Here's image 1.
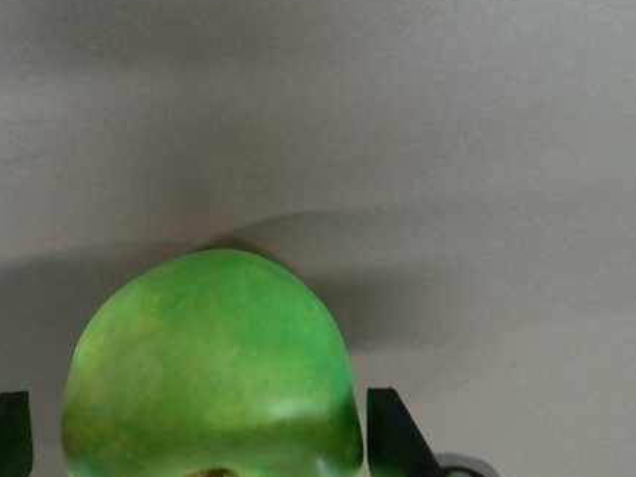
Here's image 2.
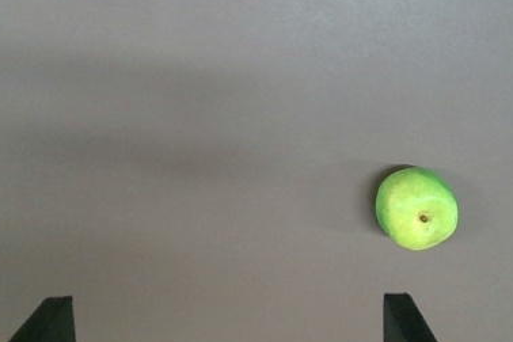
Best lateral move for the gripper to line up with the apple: right.
